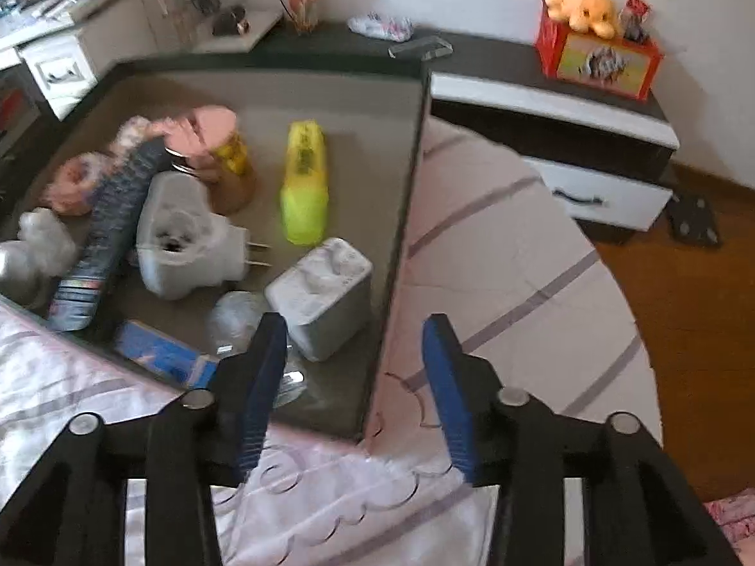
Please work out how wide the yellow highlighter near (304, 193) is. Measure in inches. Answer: 1.0 in
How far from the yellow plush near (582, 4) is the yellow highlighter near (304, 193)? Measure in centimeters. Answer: 91.7 cm
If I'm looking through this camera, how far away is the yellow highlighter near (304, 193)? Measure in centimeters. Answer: 22.5 cm
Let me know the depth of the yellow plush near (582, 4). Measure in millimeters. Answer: 720 mm
